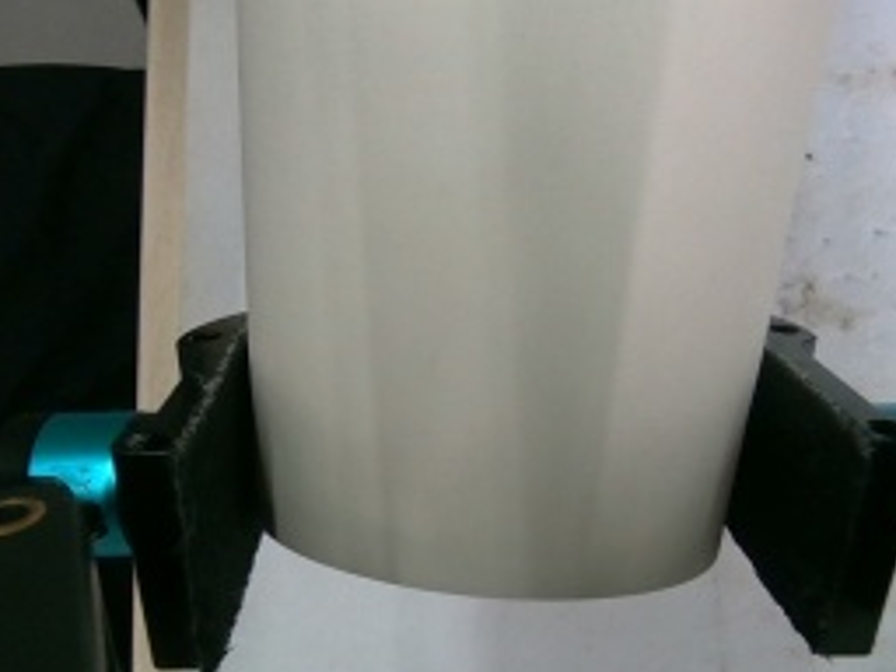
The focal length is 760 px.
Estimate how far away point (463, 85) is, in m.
0.07
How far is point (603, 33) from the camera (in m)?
0.07
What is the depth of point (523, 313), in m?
0.07
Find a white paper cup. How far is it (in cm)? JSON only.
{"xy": [523, 145], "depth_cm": 6.8}
